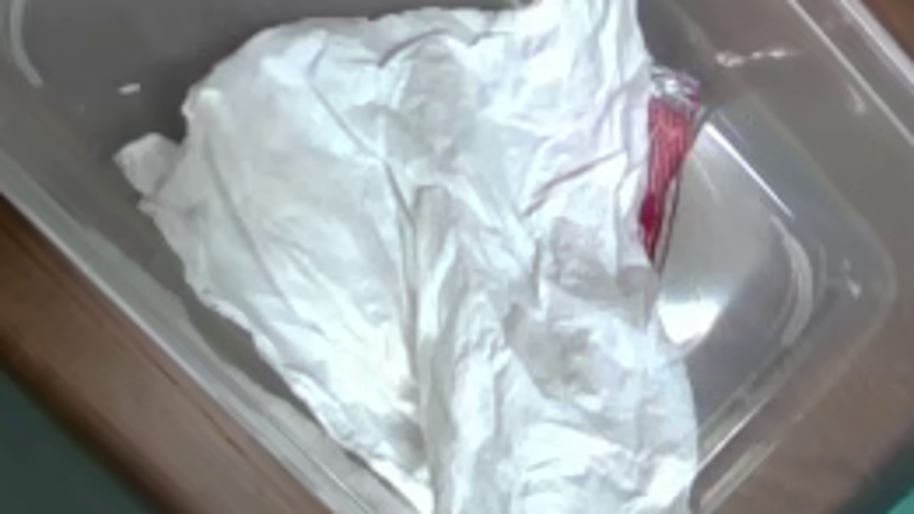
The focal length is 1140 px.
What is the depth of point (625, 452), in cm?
32.5
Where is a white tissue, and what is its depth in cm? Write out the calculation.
Position in the image: (390, 194)
Edges: (216, 307), (647, 254)
Size in pixels = √((647 - 216)² + (307 - 254)²) = 434 px
True size ≈ 13.3 cm
Distance = focal length · true size / size in pixels = 1140 · 13.3 / 434 = 34.9 cm
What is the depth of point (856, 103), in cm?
31.6
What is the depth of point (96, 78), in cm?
37.3
